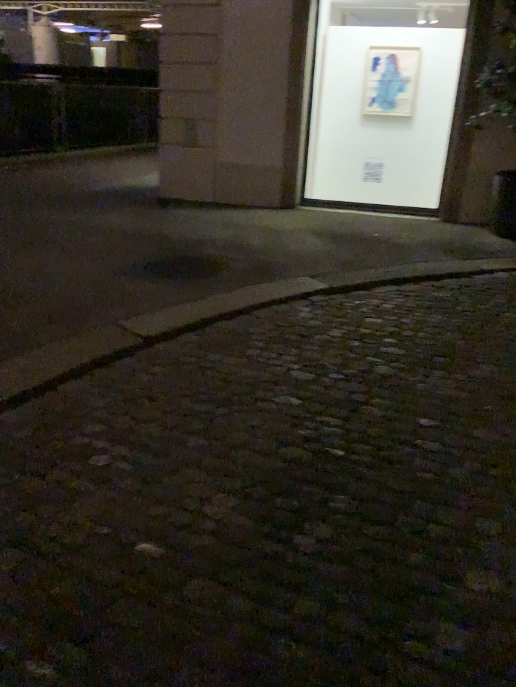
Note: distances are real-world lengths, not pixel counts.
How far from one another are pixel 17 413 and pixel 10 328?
0.88 meters

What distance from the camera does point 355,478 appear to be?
2.30 meters

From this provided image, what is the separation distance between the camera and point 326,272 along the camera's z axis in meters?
4.77

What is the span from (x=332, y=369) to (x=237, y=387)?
51 centimetres

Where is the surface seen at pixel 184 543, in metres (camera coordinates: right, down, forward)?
(-0.23, 0.63, 1.97)

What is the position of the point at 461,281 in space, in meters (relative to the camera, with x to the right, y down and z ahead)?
(1.50, -0.46, 4.63)

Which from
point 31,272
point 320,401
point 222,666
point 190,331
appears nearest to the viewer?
point 222,666

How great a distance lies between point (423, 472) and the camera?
2.33 meters

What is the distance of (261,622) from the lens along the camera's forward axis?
1666mm

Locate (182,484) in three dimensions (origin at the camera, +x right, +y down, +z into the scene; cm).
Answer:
(-27, 51, 226)

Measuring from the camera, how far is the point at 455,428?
2.63 meters

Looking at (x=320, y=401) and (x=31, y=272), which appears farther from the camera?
(x=31, y=272)

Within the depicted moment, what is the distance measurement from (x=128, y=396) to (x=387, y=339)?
150 centimetres

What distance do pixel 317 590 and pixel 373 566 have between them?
20 cm

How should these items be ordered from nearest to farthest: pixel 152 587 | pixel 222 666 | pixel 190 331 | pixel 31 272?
pixel 222 666 < pixel 152 587 < pixel 190 331 < pixel 31 272

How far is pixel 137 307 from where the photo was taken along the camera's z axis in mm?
3875

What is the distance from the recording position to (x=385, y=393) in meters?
2.93

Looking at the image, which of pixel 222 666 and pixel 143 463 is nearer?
pixel 222 666

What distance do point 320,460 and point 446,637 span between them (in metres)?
0.87

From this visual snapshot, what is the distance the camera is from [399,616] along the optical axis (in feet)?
5.53

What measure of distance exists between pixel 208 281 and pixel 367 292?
1.12 m

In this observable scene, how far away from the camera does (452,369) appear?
316 cm

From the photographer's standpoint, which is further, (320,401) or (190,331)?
(190,331)
